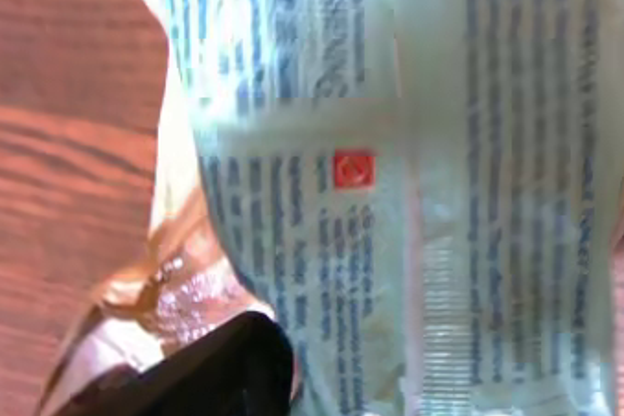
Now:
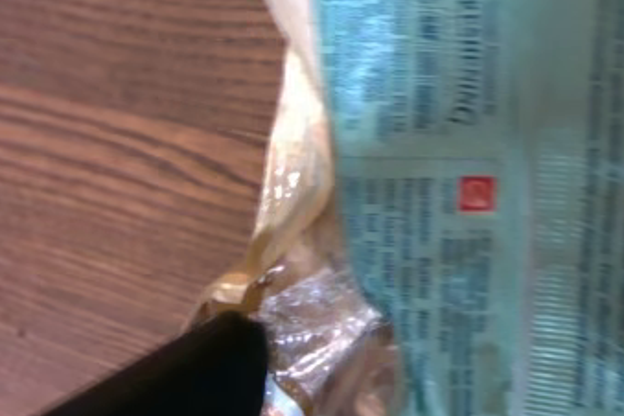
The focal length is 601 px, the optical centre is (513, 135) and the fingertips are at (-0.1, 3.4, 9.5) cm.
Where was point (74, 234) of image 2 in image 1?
out of view
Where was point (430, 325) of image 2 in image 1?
[310, 312]
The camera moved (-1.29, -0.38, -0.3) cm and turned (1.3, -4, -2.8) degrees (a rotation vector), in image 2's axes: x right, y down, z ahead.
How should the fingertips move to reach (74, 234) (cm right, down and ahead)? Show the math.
Match in image 1: out of view, so can't triangulate
Estimated depth ≈ 19.3 cm
Right of the camera ≈ -14.3 cm
Down from the camera ≈ 3.2 cm
Offset = (right, down, depth) - fingertips = (-14.3, 3.2, 19.3) - (-0.1, 3.4, 9.5) = (-14.2, -0.2, 9.8) cm
Between the fingers? no
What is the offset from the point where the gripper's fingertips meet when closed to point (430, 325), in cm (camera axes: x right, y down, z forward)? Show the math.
Match in image 1: (310, 312)
Lens distortion: small
Without the rotation = (310, 312) rotated by (-1.3, 4, 2.8) degrees = (346, 314)
Shift in x = 346 - 430 = -84 px
Pixels from centre = 346 - 513 = -167 px
Depth = (focal length · move right - pixels from centre · move ahead) / shift = (601 · (-1.29) - (-167) · (-0.3)) / (-84) = (-775.29 - 50.1) / (-84) = -825.39 / (-84) = 9.8 cm
Right of the camera = (x - centre x) · depth / focal length = (430 - 513) · 9.8 / 601 = -1.4 cm
Down from the camera = (y - centre y) · depth / focal length = (325 - 135) · 9.8 / 601 = 3.1 cm
Offset = (right, down, depth) - fingertips = (-1.4, 3.1, 9.8) - (-0.1, 3.4, 9.5) = (-1.3, -0.3, 0.3) cm
Between the fingers? yes
